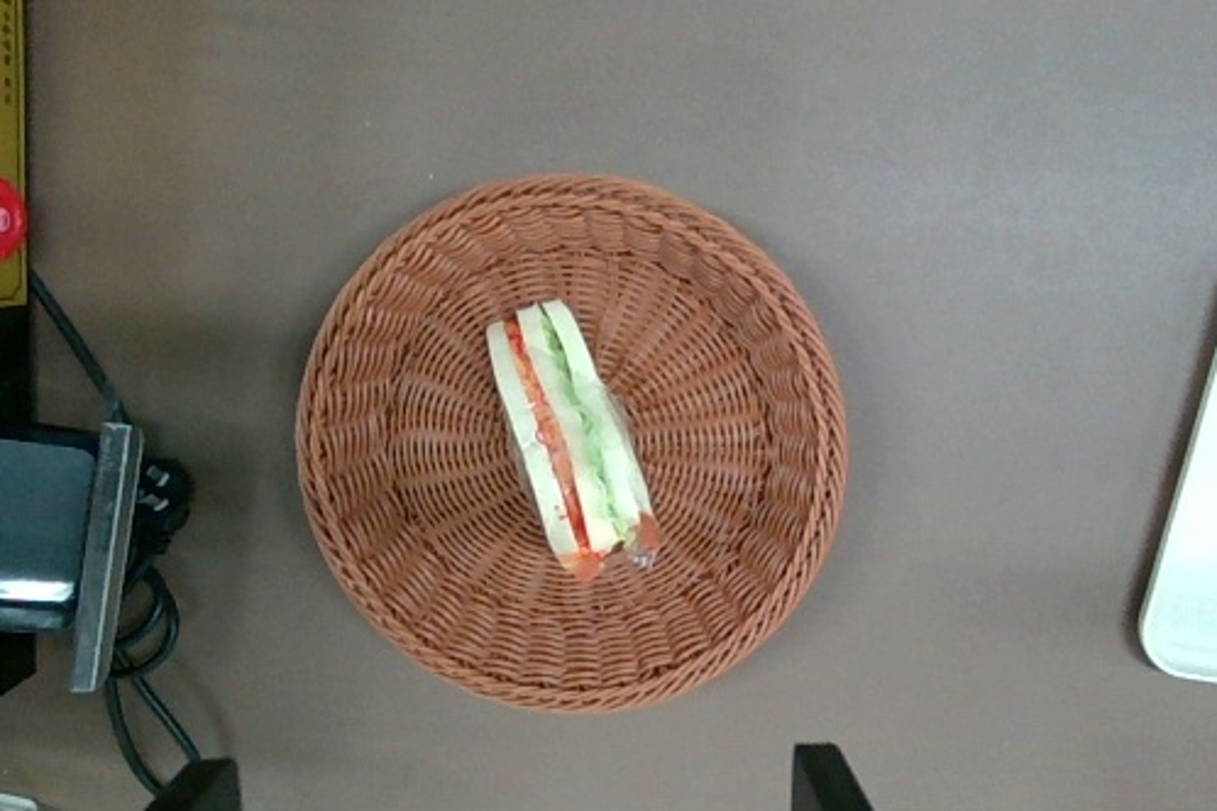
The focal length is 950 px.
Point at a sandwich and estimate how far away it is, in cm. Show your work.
Position in the image: (560, 409)
Edge pixels: (521, 457), (623, 423)
Size in the image = √((623 - 521)² + (457 - 423)²) = 108 px
Real size ≈ 5.2 cm
Depth = focal length × real size / size in the image = 950 × 5.2 / 108 = 45.7 cm
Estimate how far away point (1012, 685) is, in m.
0.587
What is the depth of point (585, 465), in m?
0.447
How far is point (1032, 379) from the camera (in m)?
0.547
